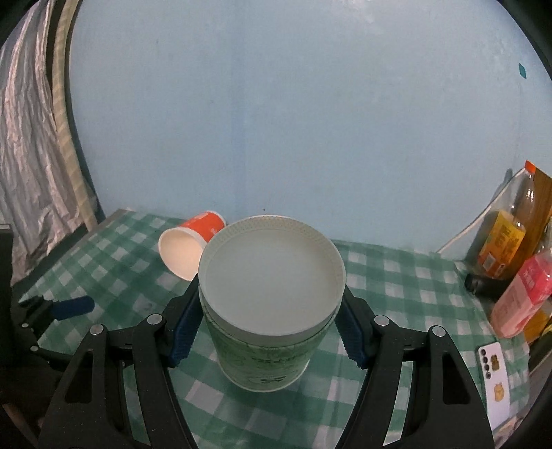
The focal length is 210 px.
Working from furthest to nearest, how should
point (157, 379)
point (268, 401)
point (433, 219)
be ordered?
point (433, 219) → point (268, 401) → point (157, 379)

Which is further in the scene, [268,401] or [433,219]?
[433,219]

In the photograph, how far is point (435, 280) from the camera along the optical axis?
0.954ft

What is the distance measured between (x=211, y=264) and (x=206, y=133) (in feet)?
1.059

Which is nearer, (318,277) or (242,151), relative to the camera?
(318,277)

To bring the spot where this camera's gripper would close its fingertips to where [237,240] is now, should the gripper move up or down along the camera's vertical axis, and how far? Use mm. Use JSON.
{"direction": "up", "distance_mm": 30}

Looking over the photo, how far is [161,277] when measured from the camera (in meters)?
0.304

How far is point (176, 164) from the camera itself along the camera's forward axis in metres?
0.388

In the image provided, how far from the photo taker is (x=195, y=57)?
0.266 metres

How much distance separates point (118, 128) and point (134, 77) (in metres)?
0.130

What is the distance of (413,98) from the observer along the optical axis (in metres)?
0.223

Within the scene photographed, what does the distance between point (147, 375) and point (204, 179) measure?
14.99 inches

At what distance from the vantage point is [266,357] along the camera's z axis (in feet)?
0.245

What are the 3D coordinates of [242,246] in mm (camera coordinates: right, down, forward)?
(-11, 9, 91)

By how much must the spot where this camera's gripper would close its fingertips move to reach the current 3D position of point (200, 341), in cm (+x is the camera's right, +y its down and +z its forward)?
(-8.3, 10.5, 9.3)

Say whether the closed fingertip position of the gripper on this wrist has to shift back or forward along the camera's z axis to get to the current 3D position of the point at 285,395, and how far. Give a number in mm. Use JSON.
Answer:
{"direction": "forward", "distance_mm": 41}

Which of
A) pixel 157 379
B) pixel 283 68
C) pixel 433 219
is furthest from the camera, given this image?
pixel 433 219

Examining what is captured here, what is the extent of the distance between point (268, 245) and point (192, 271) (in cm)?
25.6

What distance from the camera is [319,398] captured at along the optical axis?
16.5 centimetres

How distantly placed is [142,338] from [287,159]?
1.053ft

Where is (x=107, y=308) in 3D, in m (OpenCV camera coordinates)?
(-0.242, 0.128, 0.236)

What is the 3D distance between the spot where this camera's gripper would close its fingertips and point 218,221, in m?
0.239

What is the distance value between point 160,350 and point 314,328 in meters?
0.057

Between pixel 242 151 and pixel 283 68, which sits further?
pixel 242 151

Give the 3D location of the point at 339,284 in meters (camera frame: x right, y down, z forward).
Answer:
(0.029, 0.024, 0.079)

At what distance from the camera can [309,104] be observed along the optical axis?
0.912ft

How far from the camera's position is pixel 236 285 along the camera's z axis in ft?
0.256
